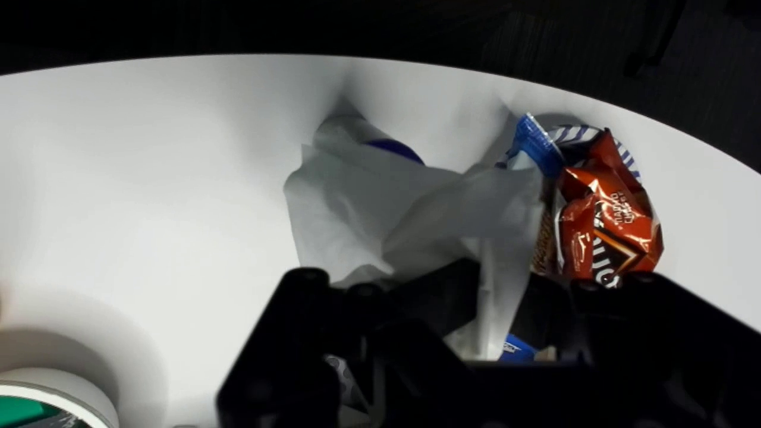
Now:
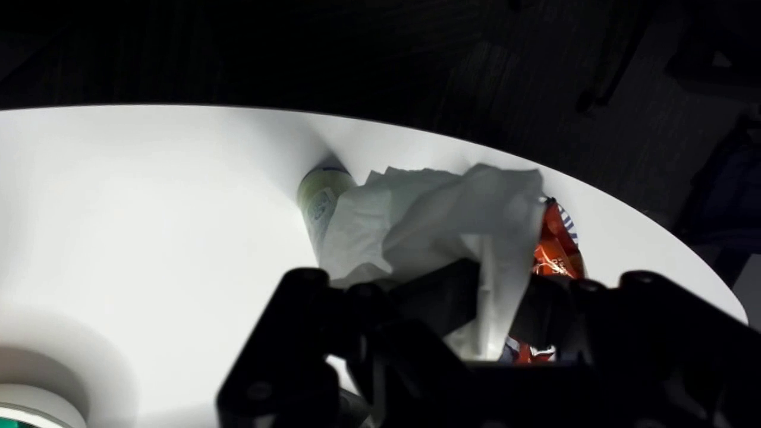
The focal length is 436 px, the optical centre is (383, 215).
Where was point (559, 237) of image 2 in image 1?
[617, 171]
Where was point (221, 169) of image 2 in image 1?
[228, 124]
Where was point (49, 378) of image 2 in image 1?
[75, 362]
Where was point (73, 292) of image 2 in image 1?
[89, 268]
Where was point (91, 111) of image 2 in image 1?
[86, 67]
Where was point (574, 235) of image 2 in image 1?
[636, 173]
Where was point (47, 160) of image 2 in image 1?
[47, 125]
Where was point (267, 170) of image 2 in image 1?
[277, 123]
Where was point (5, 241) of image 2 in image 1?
[15, 215]
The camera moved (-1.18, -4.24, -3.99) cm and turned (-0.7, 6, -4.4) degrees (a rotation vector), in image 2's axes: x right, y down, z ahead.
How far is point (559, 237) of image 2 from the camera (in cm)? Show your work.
In image 1: (617, 171)
Lens distortion: small
Without the rotation = (617, 171) rotated by (0.7, -6, 4.4) degrees = (564, 183)
Parallax in y = 183 - 237 = -54 px
Pixels from centre = 183 - 215 = -32 px
Depth = (focal length * move down - pixels from centre * move ahead) / parallax = (436 * (-4.24) - (-32) * (-3.99)) / (-54) = (-1848.64 - 127.68) / (-54) = -1976.32 / (-54) = 36.6 cm
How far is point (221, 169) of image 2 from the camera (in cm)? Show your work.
In image 1: (228, 124)
Lens distortion: small
Without the rotation = (228, 124) rotated by (0.7, -6, 4.4) degrees = (182, 100)
Parallax in y = 100 - 169 = -69 px
Pixels from centre = 100 - 215 = -115 px
Depth = (focal length * move down - pixels from centre * move ahead) / parallax = (436 * (-4.24) - (-115) * (-3.99)) / (-69) = (-1848.64 - 458.85) / (-69) = -2307.49 / (-69) = 33.4 cm
